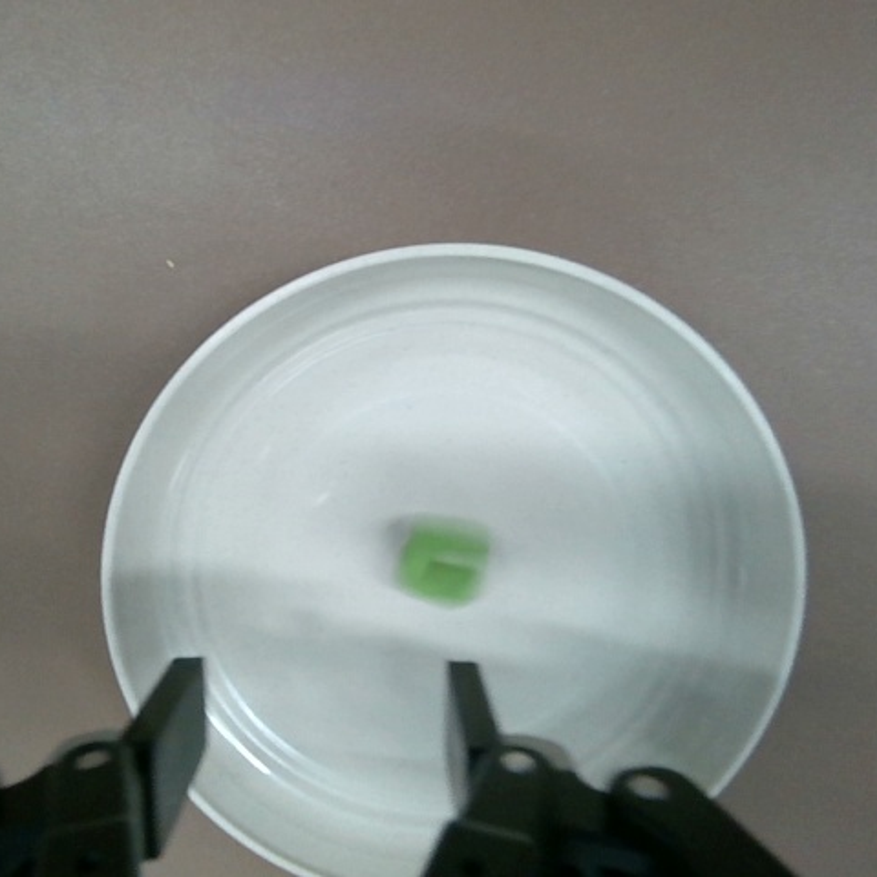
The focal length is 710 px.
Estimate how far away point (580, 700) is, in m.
0.224
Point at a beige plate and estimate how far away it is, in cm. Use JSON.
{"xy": [243, 384], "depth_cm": 20.1}
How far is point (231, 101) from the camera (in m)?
0.204
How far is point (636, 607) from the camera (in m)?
0.216
